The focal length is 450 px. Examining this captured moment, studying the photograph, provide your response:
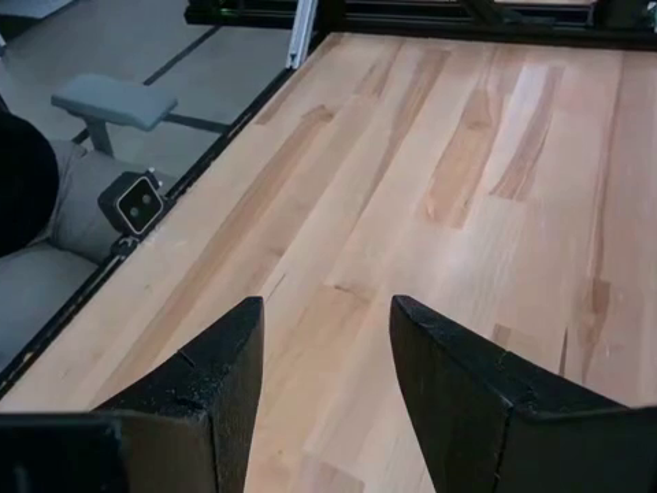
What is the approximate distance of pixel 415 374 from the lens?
0.305 feet

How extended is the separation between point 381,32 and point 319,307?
474mm

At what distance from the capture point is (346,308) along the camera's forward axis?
0.347 meters

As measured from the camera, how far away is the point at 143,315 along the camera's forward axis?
0.364m

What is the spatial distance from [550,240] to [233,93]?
2.278 m

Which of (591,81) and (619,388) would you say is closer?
(619,388)

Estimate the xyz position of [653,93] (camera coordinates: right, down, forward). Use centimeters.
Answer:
(33.0, -15.6, 47.9)

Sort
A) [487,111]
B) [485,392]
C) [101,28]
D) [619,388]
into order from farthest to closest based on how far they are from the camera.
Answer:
[101,28] > [487,111] > [619,388] > [485,392]

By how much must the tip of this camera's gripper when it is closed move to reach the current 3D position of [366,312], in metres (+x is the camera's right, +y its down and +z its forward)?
(0.026, 0.032, 0.233)

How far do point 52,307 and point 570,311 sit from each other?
0.647 metres

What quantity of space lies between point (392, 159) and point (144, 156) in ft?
6.188

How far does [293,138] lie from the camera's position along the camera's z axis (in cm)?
50.5

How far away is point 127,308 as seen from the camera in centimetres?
37.0

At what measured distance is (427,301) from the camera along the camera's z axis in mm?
342

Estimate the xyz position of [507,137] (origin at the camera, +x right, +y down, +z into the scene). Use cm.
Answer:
(17.8, -10.9, 46.1)

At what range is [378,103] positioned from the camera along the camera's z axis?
533 mm

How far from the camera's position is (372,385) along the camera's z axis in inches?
11.97

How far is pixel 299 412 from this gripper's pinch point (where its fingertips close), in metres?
0.210

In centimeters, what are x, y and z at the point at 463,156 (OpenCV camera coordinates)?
(13.1, -8.8, 45.0)

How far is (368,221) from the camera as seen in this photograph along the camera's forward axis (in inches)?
15.99

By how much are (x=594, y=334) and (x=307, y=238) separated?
0.740ft

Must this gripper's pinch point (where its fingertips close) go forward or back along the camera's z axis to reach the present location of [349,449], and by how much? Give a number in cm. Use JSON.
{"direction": "forward", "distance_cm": 16.8}

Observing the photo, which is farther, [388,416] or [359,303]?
[359,303]

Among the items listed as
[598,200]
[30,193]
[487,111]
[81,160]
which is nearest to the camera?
[598,200]

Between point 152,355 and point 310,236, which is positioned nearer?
point 152,355

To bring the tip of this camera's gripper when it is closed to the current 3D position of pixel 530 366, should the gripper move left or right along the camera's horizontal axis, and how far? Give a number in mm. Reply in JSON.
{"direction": "right", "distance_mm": 30}

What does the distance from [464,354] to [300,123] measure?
479mm
